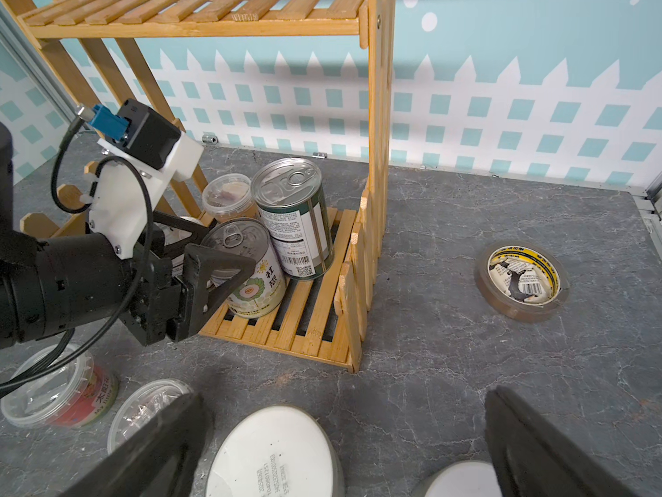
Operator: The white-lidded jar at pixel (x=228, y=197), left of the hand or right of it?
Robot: left
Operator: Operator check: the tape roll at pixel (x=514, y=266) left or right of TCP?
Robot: right
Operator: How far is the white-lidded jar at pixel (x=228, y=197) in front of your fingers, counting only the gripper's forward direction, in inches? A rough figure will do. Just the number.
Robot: 13
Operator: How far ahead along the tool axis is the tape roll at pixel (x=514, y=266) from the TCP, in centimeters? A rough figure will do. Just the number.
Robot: 27
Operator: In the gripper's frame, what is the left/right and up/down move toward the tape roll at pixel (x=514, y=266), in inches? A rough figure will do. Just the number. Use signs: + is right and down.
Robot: (9, 4)
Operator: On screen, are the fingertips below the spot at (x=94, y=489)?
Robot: no
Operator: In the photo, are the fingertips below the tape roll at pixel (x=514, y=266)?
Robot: yes
